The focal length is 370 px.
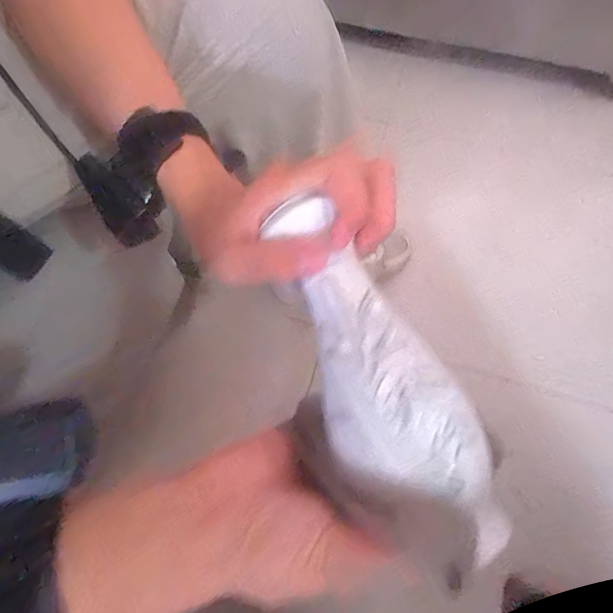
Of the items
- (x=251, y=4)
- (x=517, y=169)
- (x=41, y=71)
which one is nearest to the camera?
(x=41, y=71)

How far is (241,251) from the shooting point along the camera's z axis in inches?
8.08

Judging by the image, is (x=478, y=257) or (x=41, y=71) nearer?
(x=41, y=71)

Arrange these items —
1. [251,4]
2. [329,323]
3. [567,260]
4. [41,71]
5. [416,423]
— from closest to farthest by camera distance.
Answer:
1. [416,423]
2. [329,323]
3. [41,71]
4. [251,4]
5. [567,260]

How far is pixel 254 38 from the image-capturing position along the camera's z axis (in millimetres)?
333

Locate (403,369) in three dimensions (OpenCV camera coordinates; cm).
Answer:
(4.2, 2.7, 16.3)

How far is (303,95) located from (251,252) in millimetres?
251

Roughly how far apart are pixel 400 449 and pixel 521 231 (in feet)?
3.893

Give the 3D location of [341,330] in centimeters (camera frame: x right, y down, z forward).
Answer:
(1.7, 1.2, 18.0)

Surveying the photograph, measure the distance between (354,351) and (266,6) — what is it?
0.334 metres

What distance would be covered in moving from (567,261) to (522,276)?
0.126 meters

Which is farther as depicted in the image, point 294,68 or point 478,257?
point 478,257

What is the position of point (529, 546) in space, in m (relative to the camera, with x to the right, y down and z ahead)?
(0.443, 0.478, 0.742)

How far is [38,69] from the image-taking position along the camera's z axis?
28.3 cm

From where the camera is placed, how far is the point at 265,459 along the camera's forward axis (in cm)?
19.0

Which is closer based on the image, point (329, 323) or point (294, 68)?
point (329, 323)

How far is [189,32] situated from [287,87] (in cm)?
9.8

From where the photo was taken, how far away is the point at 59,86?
28.7 cm

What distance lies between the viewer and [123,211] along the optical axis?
0.277 meters

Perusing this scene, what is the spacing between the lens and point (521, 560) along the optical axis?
0.733 meters

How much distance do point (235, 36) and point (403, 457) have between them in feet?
1.175

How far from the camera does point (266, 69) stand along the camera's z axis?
0.347m

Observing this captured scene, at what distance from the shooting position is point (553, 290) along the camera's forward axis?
39.40 inches
